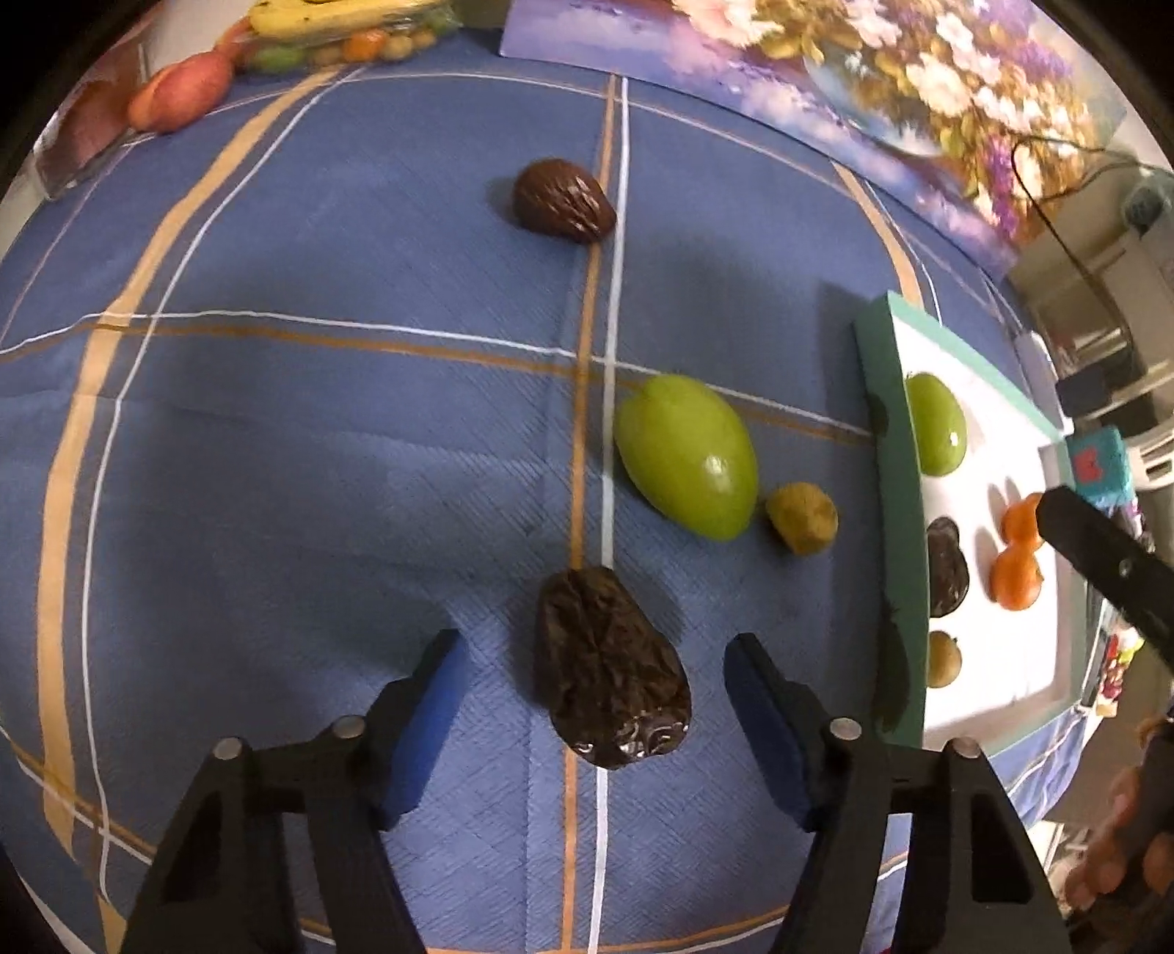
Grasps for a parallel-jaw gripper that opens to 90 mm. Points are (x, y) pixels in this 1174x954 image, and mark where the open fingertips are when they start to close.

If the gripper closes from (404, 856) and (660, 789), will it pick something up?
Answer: No

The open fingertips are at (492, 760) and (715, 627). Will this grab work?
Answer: Yes

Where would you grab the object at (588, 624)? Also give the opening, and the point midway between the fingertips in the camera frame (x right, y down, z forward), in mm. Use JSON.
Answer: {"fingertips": [[496, 685], [689, 636]], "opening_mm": 57, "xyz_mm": [1, 40, 120]}

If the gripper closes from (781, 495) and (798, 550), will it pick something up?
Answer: No

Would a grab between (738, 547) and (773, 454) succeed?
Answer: No

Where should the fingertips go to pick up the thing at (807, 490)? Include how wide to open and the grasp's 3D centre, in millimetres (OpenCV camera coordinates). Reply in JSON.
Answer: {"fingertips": [[769, 459], [806, 587]], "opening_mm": 48, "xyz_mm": [69, 2, 148]}

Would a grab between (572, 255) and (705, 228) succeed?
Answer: No

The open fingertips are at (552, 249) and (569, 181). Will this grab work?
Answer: Yes

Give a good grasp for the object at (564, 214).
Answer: [[474, 229], [624, 197]]

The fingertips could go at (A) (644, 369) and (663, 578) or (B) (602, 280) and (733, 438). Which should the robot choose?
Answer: A

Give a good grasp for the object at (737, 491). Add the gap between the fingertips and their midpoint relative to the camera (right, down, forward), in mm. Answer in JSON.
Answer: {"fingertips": [[608, 378], [744, 567]], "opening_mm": 74, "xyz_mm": [26, -14, 138]}

